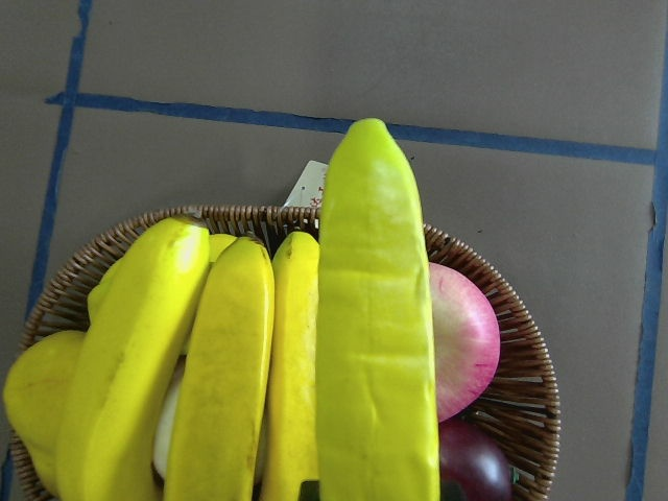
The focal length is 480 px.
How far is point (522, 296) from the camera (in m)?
0.31
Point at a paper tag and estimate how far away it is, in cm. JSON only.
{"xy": [307, 192], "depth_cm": 31.7}
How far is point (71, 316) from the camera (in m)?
0.30
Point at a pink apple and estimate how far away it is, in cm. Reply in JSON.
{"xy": [467, 341], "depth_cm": 22.8}
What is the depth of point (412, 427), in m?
0.11
